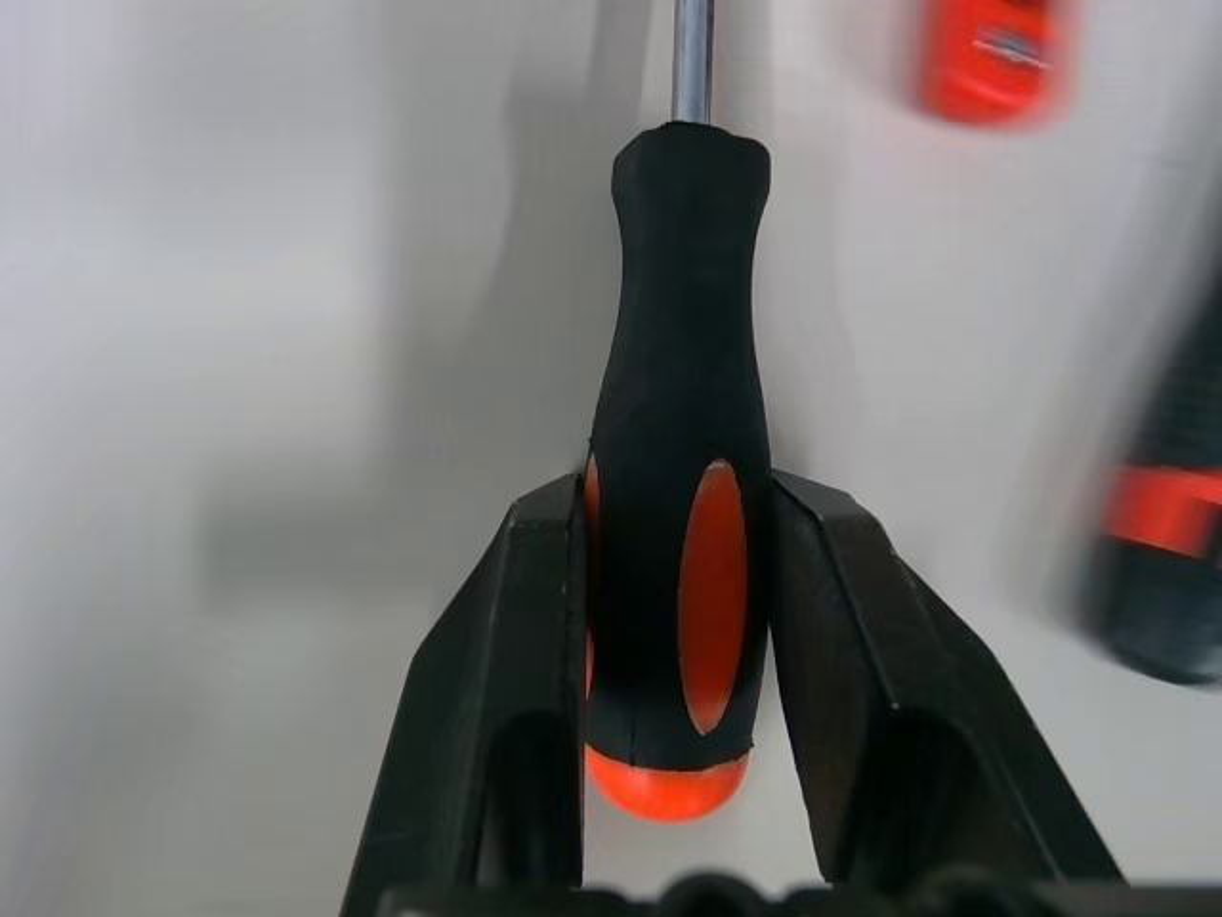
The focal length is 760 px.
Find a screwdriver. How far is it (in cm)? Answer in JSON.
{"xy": [678, 440], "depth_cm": 8.2}
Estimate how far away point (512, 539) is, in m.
0.07
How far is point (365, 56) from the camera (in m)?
0.09
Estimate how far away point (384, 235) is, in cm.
9.6
